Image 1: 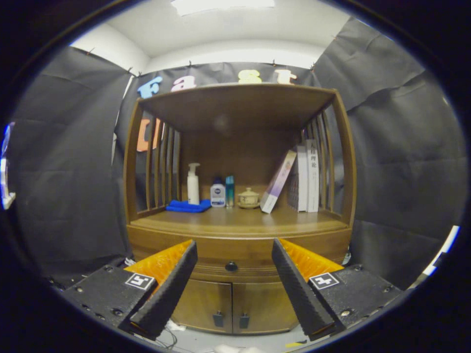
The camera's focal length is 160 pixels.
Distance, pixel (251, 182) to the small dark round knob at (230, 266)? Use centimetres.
About 43.6 cm

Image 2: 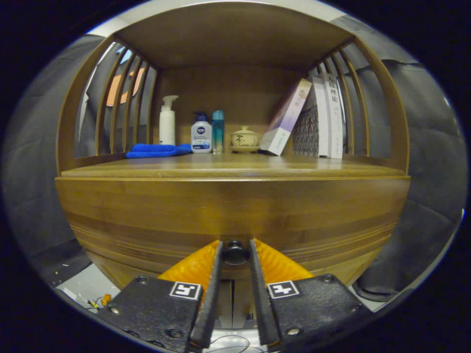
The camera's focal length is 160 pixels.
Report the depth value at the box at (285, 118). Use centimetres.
About 32.4 cm

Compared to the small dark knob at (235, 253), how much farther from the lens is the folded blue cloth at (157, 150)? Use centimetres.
About 21.4 cm

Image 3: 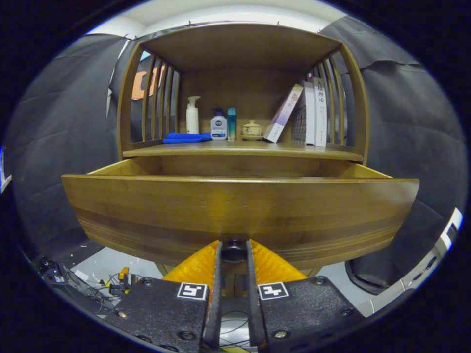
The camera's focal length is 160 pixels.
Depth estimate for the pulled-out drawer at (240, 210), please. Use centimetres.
About 13.7 cm

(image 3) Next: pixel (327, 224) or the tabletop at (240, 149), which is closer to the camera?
Pixel (327, 224)

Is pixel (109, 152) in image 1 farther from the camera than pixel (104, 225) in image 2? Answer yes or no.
Yes

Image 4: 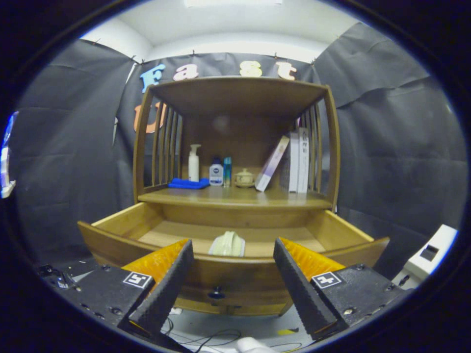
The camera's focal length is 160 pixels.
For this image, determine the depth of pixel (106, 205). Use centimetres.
About 89.6 cm

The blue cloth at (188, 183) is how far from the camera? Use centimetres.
About 59.4 cm

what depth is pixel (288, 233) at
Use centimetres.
About 44.0 cm

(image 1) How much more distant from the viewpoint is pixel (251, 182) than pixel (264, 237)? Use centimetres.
About 37.5 cm

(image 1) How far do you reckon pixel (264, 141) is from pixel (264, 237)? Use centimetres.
About 49.6 cm

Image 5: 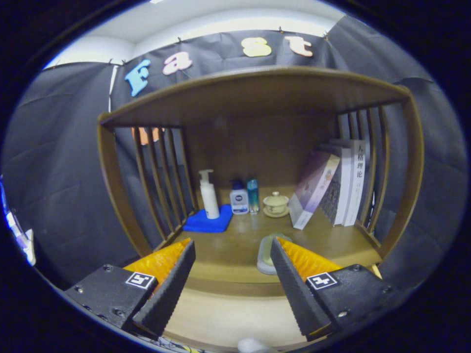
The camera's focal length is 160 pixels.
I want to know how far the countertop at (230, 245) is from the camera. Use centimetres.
About 37.8 cm

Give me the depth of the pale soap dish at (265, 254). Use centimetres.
About 29.0 cm

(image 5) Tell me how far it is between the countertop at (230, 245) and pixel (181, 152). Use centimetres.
About 38.5 cm

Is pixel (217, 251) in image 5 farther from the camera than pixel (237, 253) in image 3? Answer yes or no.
Yes

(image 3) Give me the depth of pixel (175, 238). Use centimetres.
About 15.1 cm

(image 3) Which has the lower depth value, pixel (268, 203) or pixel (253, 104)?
Pixel (268, 203)

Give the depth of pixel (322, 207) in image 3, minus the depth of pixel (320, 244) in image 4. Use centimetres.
-21.8 cm

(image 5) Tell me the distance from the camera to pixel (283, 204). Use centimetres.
About 47.6 cm

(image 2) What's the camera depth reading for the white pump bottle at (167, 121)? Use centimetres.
About 39.0 cm

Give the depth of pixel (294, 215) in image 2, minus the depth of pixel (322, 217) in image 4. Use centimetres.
-23.0 cm

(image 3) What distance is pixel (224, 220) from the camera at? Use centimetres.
About 14.1 cm

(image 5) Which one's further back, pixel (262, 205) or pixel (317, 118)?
Pixel (262, 205)

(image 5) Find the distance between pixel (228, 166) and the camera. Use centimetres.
About 55.7 cm

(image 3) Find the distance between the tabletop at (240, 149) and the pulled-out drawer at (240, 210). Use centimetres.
About 18.4 cm

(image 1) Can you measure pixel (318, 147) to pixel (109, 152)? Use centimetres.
About 133.2 cm

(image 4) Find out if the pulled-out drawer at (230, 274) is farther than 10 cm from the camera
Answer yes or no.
Yes

